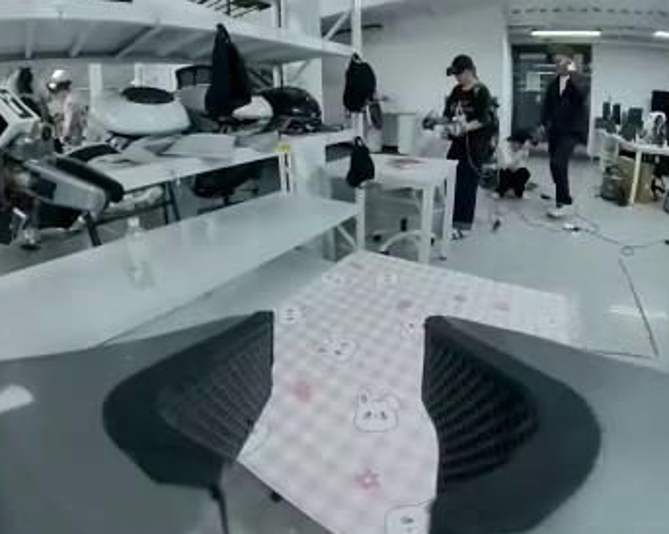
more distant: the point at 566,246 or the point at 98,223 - the point at 566,246
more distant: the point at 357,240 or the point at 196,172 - the point at 357,240
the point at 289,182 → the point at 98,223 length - 1.1m
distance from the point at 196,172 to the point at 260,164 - 1.3m
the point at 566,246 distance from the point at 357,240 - 1.9m
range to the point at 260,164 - 2.0m
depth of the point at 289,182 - 1.9m
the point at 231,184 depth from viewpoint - 1.9m
